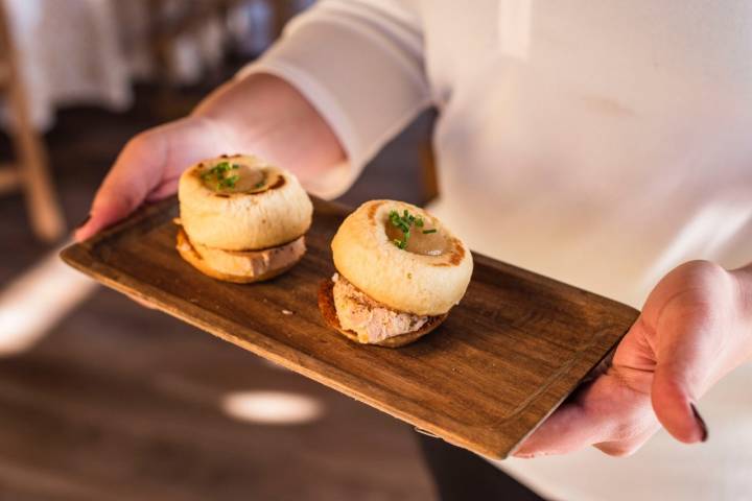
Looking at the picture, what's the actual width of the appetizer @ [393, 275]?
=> It's about 2.3in across.
